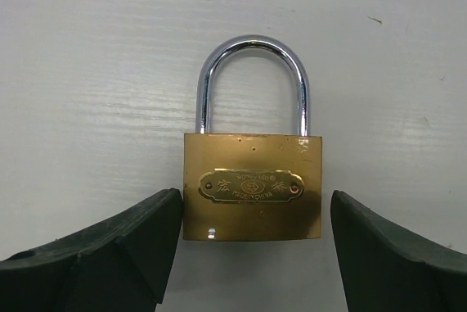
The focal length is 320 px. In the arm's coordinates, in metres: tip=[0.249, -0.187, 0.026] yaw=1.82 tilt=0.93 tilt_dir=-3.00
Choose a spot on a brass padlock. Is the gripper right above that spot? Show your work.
Brass padlock: at (252, 185)
Going straight down, the gripper lands at: (255, 194)
Gap right in the image ≈ -0.002 m
Gap up in the image ≈ 0.005 m
Image right, in the arm's axes = (cos(yaw), sin(yaw)) = (cos(1.82), sin(1.82)) = (-0.247, 0.969)
Image up, in the arm's axes = (-sin(yaw), cos(yaw)) = (-0.969, -0.247)
Move = gap right × image right + gap up × image up = -0.002 × (-0.247, 0.969) + 0.005 × (-0.969, -0.247) = (-0.004, -0.003) m
Goal = tip + move = (0.249, -0.187) + (-0.004, -0.003) = (0.245, -0.190) m
Distance to move = √((-0.004)² + (-0.003)²) = 0.005 m
Lined up (within 0.02 m)? 0.005 < 0.02, so yes
